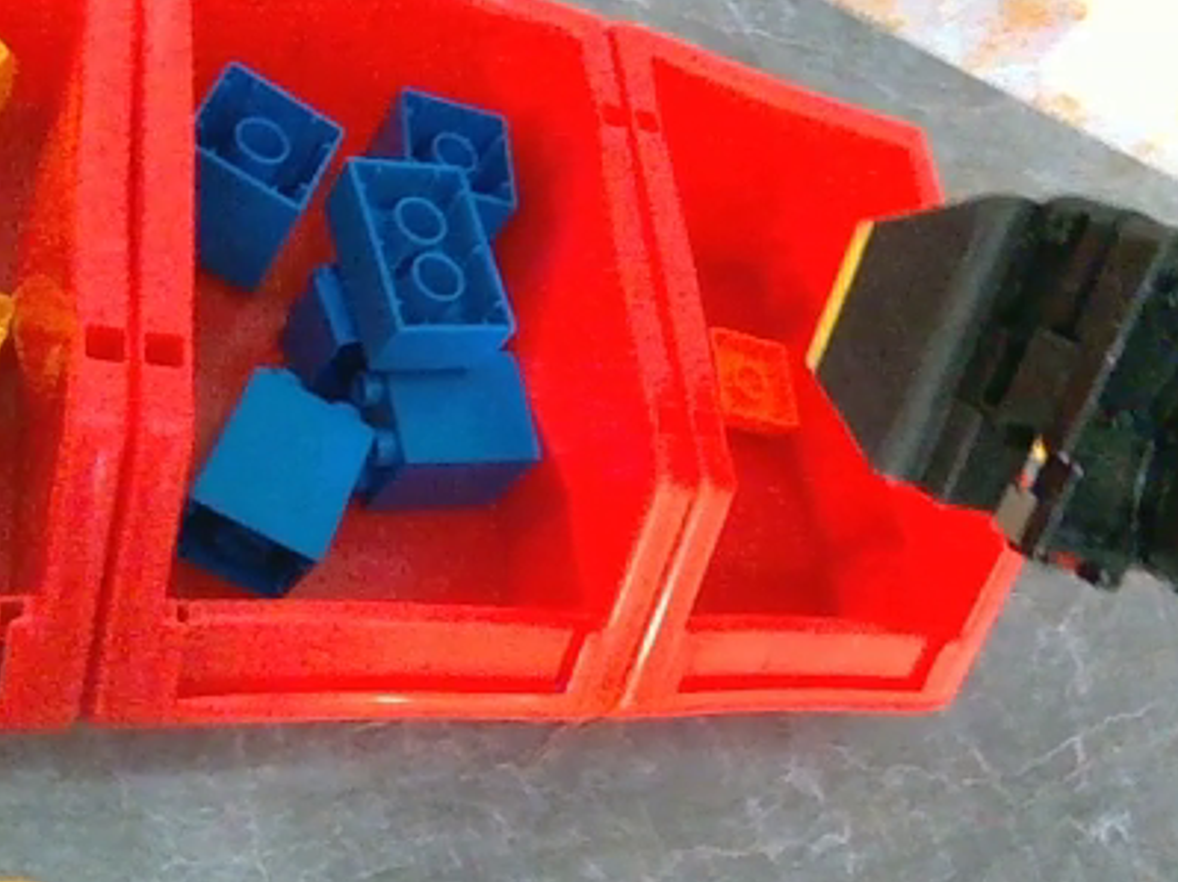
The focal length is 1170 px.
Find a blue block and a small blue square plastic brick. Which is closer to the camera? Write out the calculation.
Blue block: at (276, 488), depth ≈ 25.8 cm
Small blue square plastic brick: at (438, 134), depth ≈ 31.8 cm
Depths: 25.8 < 31.8
Closer to the camera: blue block
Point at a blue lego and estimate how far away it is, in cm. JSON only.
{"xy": [459, 438], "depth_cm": 28.9}
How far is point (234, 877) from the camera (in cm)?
25.6
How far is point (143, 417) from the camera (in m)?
0.202
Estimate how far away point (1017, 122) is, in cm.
58.6
